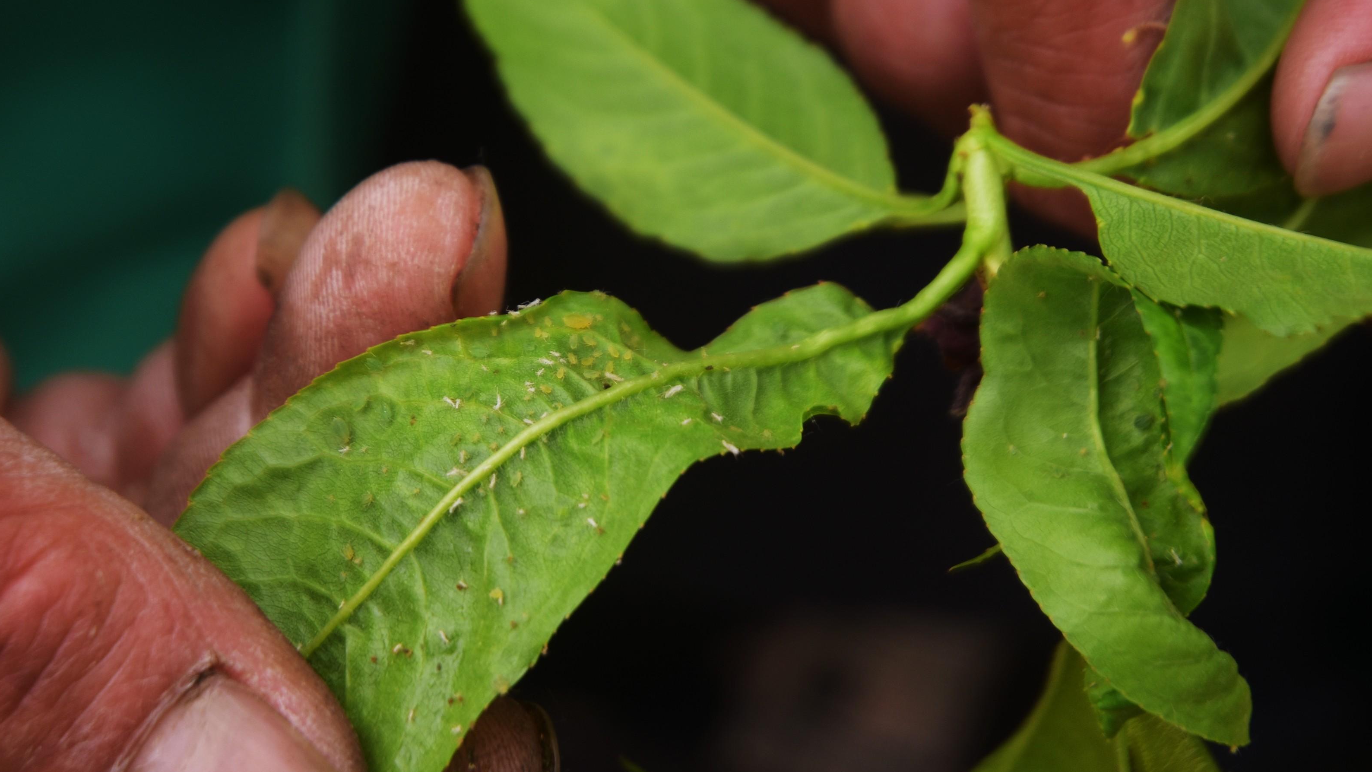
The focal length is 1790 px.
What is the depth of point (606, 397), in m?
0.138
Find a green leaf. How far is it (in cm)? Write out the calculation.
Position in the image: (501, 491)
Edges: (267, 614), (967, 265)
Size in the image = sqrt((967 - 267)**2 + (614 - 265)**2) = 782 px
Real size ~ 5.9 cm
Depth = focal length * real size / size in the image = 1790 * 5.9 / 782 = 13.5 cm
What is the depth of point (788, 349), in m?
0.144
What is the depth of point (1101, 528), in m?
0.132
